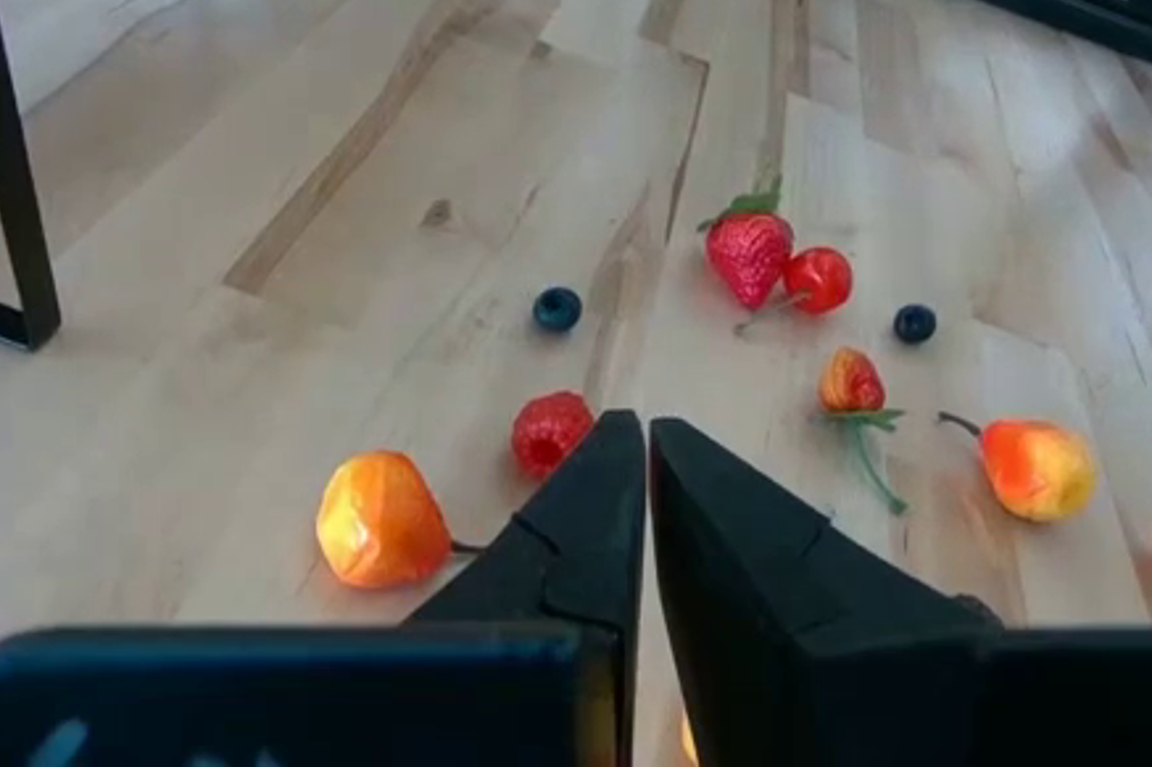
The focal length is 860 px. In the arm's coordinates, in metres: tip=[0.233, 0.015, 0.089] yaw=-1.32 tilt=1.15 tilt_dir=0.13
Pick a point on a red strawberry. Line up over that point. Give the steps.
Red strawberry: pixel (752, 238)
Where the gripper would land: (479, 755)
Gap right in the image ≈ 0.087 m
Gap up in the image ≈ 0.180 m
Image right, in the arm's axes = (cos(yaw), sin(yaw)) = (cos(-1.32), sin(-1.32)) = (0.248, -0.969)
Image up, in the arm's axes = (-sin(yaw), cos(yaw)) = (0.969, 0.248)
Move = gap right × image right + gap up × image up = 0.087 × (0.248, -0.969) + 0.180 × (0.969, 0.248) = (0.196, -0.040) m
New position = tip + move = (0.233, 0.015) + (0.196, -0.040) = (0.429, -0.025) m
Length of the move = √(0.196² + (-0.040)²) = 0.200 m
Lined up already (within 0.02 m)? 0.200 ≥ 0.02, so no
